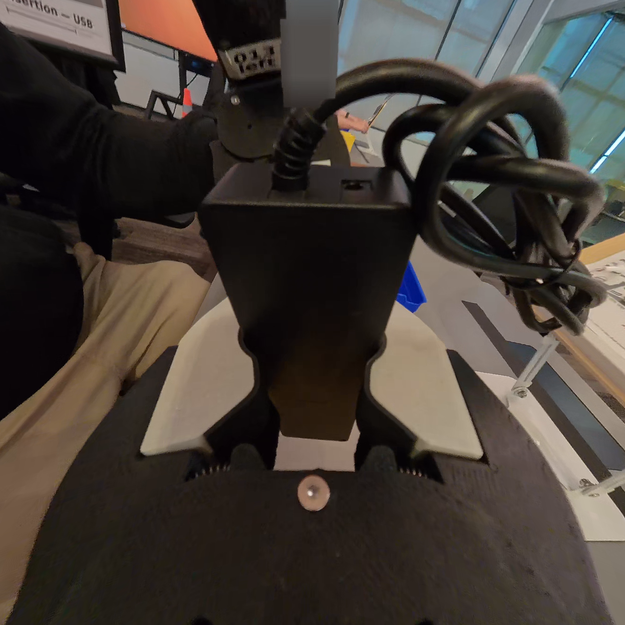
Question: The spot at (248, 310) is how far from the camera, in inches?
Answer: 3.2 inches

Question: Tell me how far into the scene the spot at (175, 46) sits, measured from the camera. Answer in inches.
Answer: 108.7 inches

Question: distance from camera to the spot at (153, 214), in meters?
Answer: 0.391 meters

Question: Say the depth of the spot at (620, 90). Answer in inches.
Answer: 157.3 inches

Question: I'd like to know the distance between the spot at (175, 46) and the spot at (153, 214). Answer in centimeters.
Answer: 375.2 centimeters

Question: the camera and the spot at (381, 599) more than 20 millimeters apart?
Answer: Yes

